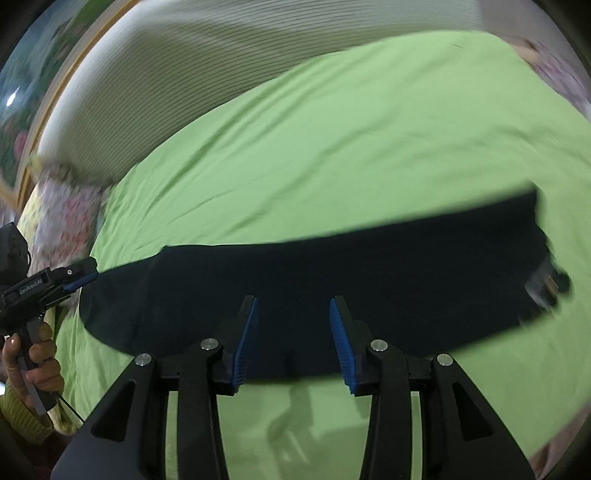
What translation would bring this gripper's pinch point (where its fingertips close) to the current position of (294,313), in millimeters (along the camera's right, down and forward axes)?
(1, 23, 53)

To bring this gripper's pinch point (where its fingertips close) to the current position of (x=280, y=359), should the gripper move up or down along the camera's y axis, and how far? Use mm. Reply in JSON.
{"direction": "down", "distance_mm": 60}

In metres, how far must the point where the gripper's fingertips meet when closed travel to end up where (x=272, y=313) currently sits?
0.068

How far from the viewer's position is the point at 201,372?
0.205 ft

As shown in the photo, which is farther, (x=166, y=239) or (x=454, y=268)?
(x=166, y=239)

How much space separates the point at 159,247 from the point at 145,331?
13.6 cm

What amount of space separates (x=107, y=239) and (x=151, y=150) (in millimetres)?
292

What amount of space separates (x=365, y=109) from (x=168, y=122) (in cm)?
51.4

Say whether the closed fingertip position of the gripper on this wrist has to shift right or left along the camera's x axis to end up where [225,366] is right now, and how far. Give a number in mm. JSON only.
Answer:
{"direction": "left", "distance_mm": 25}

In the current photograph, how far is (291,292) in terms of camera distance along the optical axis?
192 millimetres

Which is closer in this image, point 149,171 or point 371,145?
point 371,145

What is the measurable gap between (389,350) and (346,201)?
0.541ft

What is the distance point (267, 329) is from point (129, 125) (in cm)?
65.4

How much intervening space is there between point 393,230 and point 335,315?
0.111 meters

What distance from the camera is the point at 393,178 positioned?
20.4 centimetres

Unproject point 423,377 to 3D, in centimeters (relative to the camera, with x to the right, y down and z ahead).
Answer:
(4.8, 4.9, 6.2)

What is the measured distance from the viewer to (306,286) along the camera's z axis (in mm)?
189

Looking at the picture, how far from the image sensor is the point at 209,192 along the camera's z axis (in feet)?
1.043

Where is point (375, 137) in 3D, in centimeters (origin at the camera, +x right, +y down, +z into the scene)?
(9.7, -12.3, 23.3)

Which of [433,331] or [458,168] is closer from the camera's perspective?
[433,331]

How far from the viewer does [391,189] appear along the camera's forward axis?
0.656 feet

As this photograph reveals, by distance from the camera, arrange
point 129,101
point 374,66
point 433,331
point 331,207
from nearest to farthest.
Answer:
point 433,331
point 331,207
point 374,66
point 129,101

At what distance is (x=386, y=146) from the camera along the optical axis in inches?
8.74

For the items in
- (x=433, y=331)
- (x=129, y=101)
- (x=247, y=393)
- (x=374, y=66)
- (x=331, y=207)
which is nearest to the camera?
(x=433, y=331)

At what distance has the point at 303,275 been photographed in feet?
0.644

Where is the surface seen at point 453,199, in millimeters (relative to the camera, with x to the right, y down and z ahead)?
(150, -40, 170)

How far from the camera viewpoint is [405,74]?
273 millimetres
